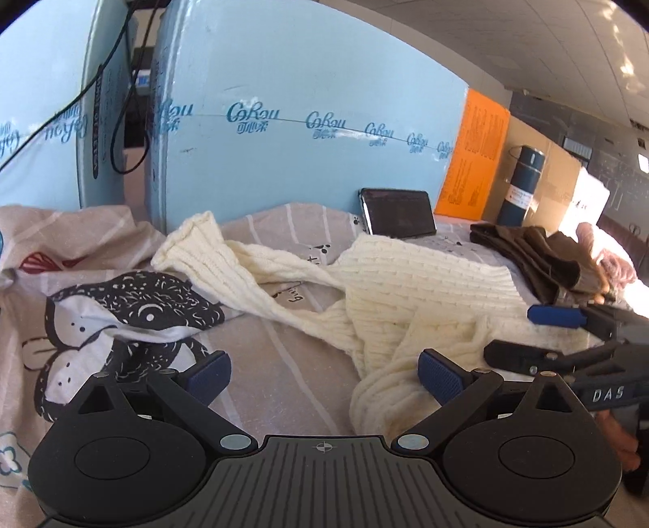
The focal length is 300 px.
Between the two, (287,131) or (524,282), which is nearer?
(287,131)

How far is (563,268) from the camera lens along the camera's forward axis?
1.180 feet

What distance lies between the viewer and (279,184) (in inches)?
12.43

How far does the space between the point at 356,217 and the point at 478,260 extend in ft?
0.609

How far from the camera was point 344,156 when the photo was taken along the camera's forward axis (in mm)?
349

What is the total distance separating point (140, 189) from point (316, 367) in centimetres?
39.9

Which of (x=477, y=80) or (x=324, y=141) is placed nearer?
(x=324, y=141)

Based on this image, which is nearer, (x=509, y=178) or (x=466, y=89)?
(x=466, y=89)

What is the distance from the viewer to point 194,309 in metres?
0.195

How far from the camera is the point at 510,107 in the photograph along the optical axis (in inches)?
182.39

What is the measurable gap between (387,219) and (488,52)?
16.208ft

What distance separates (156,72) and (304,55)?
0.154 metres

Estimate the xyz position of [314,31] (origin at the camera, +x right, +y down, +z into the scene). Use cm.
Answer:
(-1.2, -25.5, 23.4)

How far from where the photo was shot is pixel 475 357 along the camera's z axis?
183 mm

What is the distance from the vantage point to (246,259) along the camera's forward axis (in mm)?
239

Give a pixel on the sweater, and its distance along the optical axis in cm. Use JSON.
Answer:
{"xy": [405, 325], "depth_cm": 21.9}

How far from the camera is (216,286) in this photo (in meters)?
0.209

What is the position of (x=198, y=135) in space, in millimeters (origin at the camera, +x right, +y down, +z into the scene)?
(-115, -131, 235)
